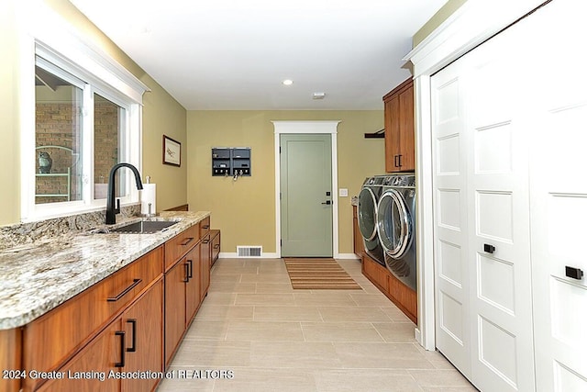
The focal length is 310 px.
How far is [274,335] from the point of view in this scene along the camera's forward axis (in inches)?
93.7

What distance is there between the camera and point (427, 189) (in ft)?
7.13

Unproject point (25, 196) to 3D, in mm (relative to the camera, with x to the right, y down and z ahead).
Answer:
(-1420, 0, 1639)

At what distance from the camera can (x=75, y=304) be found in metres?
0.92

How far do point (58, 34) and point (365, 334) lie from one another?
2.89 meters

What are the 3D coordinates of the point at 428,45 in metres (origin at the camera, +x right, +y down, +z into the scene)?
(0.90, -1.00, 2.05)

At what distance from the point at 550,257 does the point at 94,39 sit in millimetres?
3020

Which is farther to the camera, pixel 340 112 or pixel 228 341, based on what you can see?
pixel 340 112

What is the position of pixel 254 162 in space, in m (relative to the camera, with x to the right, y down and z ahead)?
(-0.63, -0.55, 4.99)

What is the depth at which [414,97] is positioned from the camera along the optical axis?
238 cm

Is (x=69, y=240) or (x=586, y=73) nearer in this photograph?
(x=586, y=73)

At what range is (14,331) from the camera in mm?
708

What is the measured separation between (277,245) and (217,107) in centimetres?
235

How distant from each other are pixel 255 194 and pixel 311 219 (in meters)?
1.00

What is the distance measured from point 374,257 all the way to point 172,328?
7.58ft

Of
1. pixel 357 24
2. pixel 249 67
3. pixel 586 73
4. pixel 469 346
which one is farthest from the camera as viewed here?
pixel 249 67

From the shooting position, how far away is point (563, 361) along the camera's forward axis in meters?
1.22

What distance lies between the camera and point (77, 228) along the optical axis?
2.05m

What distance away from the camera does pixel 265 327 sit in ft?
8.27

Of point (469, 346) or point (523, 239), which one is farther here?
point (469, 346)

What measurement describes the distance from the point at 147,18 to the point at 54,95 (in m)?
0.81

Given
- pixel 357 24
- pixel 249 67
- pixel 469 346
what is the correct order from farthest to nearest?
pixel 249 67 → pixel 357 24 → pixel 469 346

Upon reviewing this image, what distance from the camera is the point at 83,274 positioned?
38.4 inches
